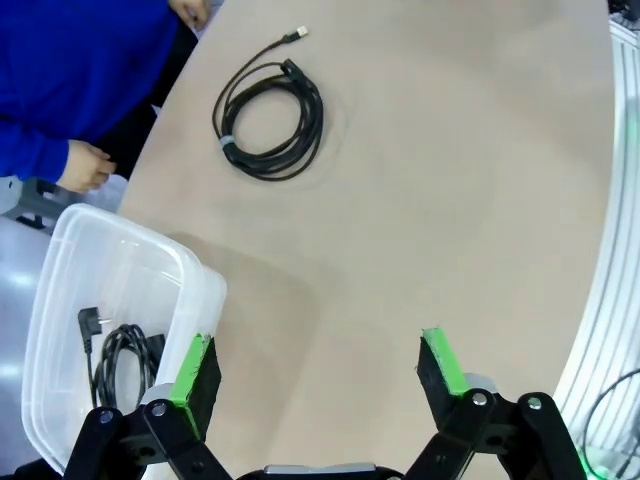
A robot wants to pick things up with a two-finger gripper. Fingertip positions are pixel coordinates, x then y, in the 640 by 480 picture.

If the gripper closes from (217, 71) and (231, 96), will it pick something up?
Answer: No

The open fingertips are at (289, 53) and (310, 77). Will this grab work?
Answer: No

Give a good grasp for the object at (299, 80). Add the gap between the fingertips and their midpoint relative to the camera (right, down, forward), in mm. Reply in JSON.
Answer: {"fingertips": [[292, 110], [327, 90]], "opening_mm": 49, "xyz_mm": [-10, -178, 413]}

